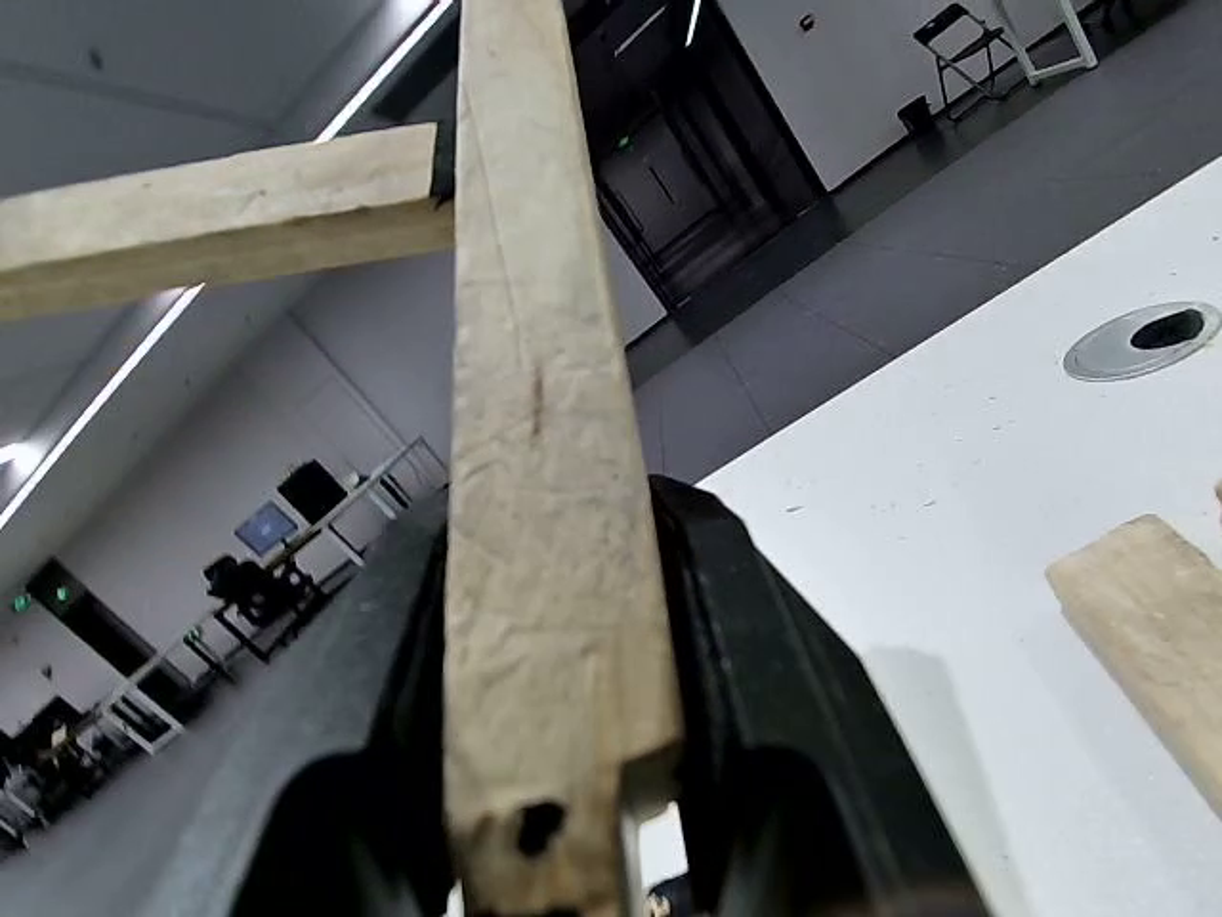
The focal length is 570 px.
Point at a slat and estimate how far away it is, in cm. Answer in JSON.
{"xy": [562, 696], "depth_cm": 6.0}
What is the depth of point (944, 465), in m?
0.334
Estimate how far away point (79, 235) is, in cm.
12.7
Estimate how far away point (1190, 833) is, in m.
0.137
